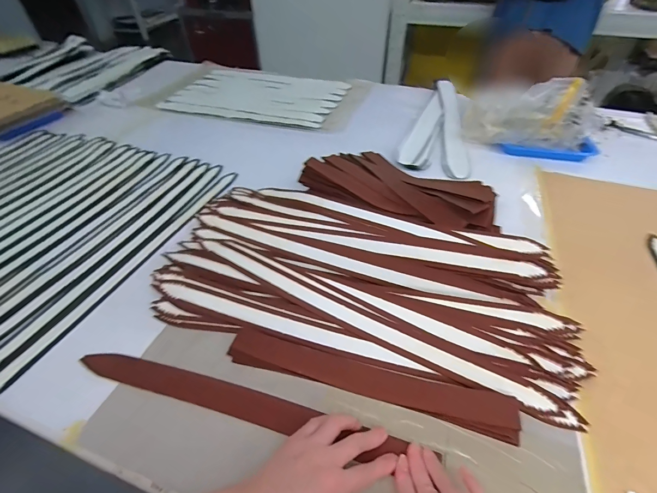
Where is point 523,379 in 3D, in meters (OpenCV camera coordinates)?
(0.239, 0.163, 0.390)

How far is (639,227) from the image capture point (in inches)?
23.74

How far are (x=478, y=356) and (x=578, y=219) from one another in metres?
0.429

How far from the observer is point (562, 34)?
4.035ft

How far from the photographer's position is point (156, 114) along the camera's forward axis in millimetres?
974

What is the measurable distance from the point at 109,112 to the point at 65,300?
0.973 meters

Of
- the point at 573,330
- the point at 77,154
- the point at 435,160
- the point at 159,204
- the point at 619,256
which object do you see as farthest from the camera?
the point at 77,154

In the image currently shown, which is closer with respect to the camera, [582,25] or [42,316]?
[42,316]

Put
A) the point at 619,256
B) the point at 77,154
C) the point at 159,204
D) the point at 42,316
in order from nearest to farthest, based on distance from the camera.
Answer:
the point at 42,316 → the point at 619,256 → the point at 159,204 → the point at 77,154

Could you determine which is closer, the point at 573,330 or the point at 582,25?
the point at 573,330

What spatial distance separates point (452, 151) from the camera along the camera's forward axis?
80.2 centimetres

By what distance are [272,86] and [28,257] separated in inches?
44.11

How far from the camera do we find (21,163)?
34.67 inches

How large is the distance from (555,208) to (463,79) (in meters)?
1.999

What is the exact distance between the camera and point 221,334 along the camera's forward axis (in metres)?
0.459

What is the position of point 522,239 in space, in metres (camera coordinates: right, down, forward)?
(0.304, -0.011, 0.500)

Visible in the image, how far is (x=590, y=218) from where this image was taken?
632 mm

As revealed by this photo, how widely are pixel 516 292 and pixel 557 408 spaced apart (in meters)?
0.158

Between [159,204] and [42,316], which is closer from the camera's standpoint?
[42,316]

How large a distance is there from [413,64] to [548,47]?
46.01 inches

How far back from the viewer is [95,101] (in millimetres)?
1126

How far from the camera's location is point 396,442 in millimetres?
360

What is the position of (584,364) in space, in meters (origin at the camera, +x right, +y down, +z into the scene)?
(0.316, 0.145, 0.392)
